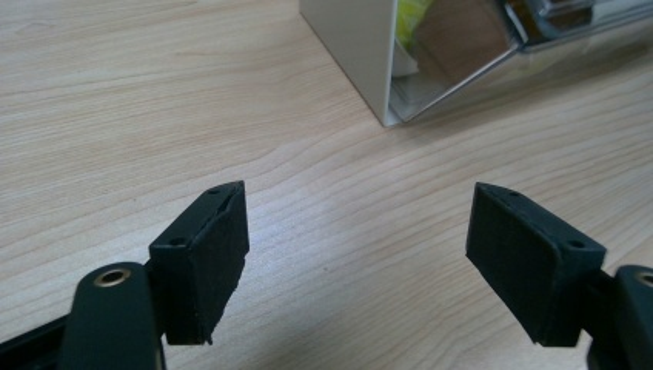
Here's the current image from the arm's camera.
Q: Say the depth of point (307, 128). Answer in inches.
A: about 7.3 in
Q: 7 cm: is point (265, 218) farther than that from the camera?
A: yes
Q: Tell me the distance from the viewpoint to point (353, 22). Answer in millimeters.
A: about 179 mm
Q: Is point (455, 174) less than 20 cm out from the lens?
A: yes
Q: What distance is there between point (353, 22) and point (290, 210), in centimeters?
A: about 10.6 cm
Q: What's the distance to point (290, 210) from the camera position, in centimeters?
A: about 15.7 cm
